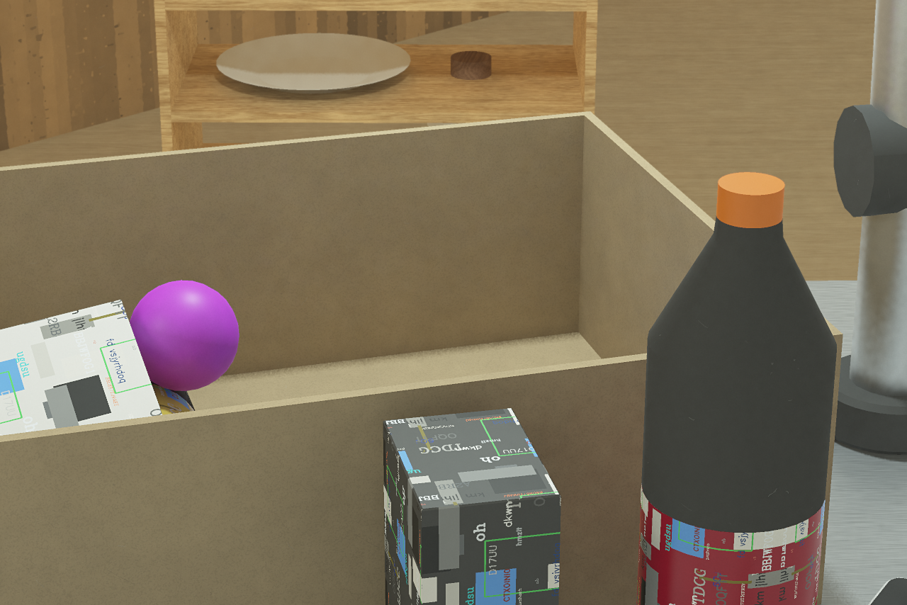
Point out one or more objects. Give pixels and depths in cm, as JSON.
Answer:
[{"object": "bottle", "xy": [737, 419], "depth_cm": 96.9}]

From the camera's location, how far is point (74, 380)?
122.0cm

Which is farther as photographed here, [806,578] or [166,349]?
[166,349]

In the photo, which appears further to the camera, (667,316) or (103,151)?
(103,151)

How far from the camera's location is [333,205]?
147.6 centimetres

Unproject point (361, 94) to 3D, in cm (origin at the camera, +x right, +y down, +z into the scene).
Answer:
(-11.5, -25.9, 266.5)

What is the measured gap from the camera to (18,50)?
4157 mm

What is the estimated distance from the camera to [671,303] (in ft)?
3.261

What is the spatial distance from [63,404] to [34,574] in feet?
0.501

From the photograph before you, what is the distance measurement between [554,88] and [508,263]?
3.889 ft

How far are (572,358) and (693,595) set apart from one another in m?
0.527

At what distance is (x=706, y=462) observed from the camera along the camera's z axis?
0.982m

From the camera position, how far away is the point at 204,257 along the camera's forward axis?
1.463 meters

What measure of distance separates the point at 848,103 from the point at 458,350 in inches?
121.26

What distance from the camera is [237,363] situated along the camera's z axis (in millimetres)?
1501

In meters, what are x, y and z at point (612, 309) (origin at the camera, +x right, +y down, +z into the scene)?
(0.111, 0.005, 1.494)

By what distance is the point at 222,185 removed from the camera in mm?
1447
